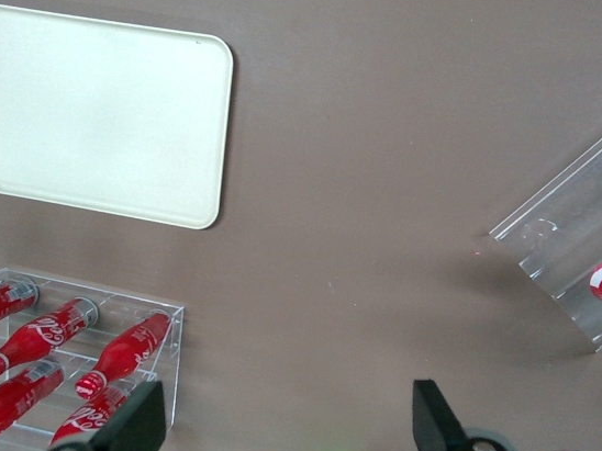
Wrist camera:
Estimate depth: the point at (x=300, y=314). No need to be exact. Reply in plain English.
=> It's roughly 64 cm from the lens.
Where along the depth axis is the point at (x=514, y=348), counting from the camera? No need to be exact. Reply in plain English.
=> That's 61 cm.
Range to the point at (x=69, y=282)? No need to be exact. Reply in plain English.
=> Depth: 68 cm.
How far off is the point at (x=411, y=72) from whoever took this picture? No need to be exact. Reply in plain English.
=> Depth: 55 cm.
the depth at the point at (x=402, y=302)? No need to be exact. Reply in plain English.
=> It's 62 cm away.
I'd like the distance from the camera to the point at (x=302, y=127). No need to be exact. Reply in plain English.
=> Depth: 58 cm.
What's the range from the camera to the point at (x=471, y=365)? No need to be exact. Reply in plain English.
=> Approximately 63 cm.
Distance, the point at (x=300, y=314) to the point at (x=411, y=72)? No need to be exact. Reply in plain English.
=> Somewhere around 37 cm.
